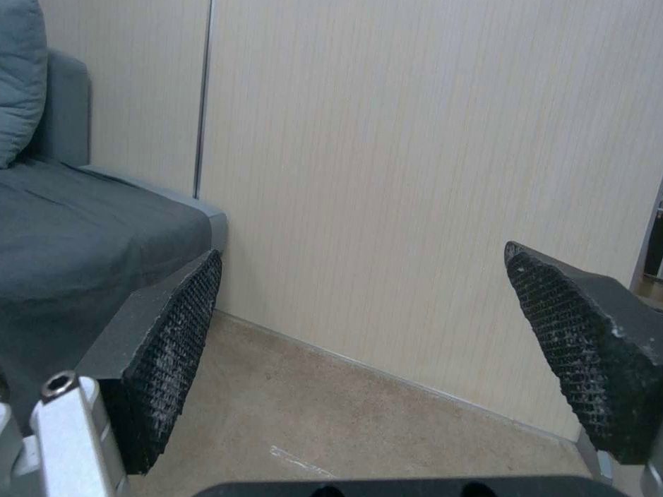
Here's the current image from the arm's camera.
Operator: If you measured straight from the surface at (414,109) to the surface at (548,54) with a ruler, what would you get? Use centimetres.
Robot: 32.0cm
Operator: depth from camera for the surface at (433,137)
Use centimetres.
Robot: 90.7cm
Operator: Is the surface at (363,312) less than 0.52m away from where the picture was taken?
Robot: No
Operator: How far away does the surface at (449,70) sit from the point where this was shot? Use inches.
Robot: 34.5in
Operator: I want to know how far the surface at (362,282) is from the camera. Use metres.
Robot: 1.040m
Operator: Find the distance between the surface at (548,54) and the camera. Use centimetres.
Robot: 81.7cm
